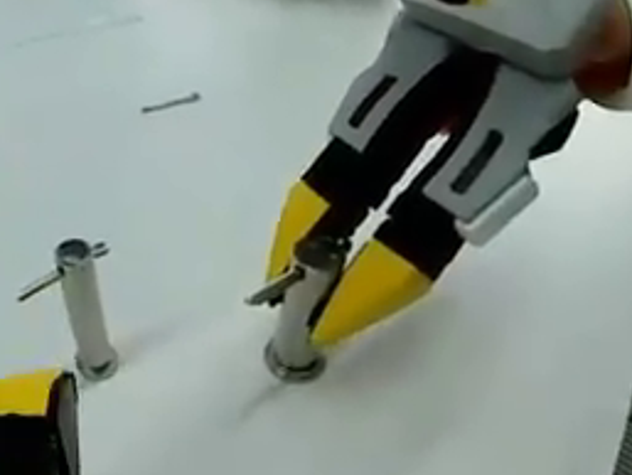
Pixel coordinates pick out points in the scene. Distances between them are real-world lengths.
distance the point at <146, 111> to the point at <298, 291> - 24.8 centimetres
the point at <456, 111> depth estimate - 20.8 centimetres
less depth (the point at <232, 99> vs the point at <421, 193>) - The point at <421, 193>
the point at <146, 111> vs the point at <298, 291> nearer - The point at <298, 291>
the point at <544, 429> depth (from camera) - 21.5 centimetres
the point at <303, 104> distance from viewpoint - 43.1 centimetres
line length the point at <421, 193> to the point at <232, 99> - 27.6 centimetres
